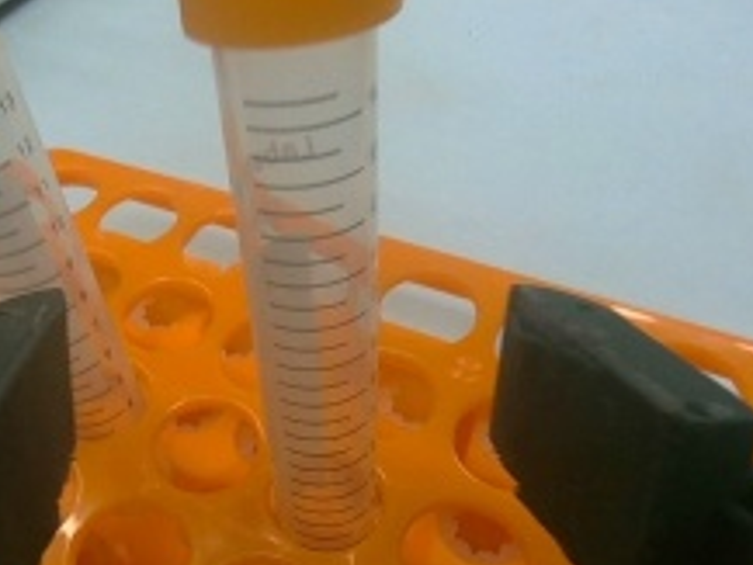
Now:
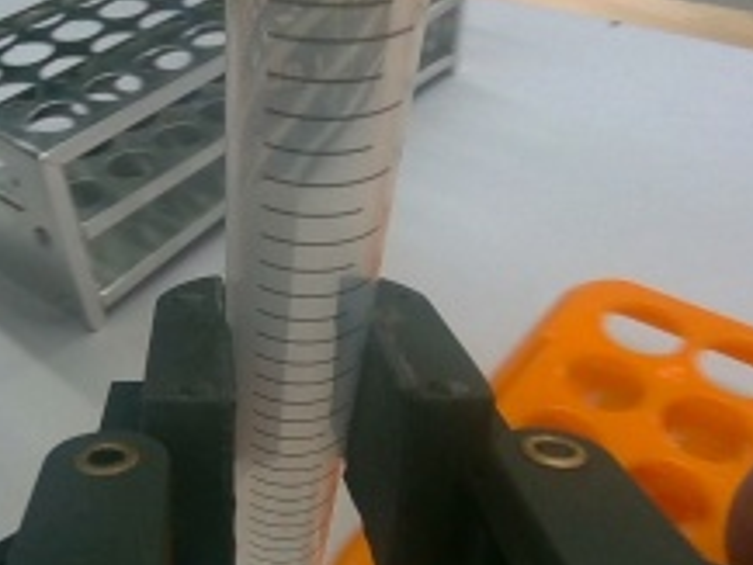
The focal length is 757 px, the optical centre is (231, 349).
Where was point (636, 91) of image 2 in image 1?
out of view
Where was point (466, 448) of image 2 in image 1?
on the gripper
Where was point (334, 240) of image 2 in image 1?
moved
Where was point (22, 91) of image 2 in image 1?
out of view
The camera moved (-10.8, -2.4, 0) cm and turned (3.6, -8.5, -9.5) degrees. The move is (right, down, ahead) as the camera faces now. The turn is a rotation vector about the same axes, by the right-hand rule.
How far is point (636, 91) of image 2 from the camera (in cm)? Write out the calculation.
Match in image 1: out of view, so can't triangulate
Depth by eye ~ 35.7 cm
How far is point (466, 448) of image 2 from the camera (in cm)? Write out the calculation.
Match in image 1: it moves with the camera, so can't triangulate
Depth by eye ~ 7.4 cm
